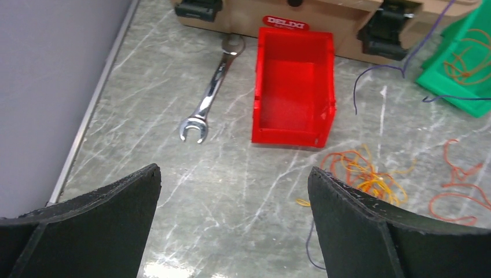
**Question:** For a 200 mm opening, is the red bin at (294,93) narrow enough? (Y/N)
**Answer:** Y

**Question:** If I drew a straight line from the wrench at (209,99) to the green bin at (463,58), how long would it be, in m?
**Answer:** Approximately 0.490 m.

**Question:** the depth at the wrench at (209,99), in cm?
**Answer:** 44.8 cm, roughly.

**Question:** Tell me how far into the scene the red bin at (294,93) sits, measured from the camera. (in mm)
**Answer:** It's about 457 mm away.

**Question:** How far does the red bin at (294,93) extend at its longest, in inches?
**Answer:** Estimated 7.4 in.

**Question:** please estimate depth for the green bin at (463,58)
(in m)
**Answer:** About 0.473 m.

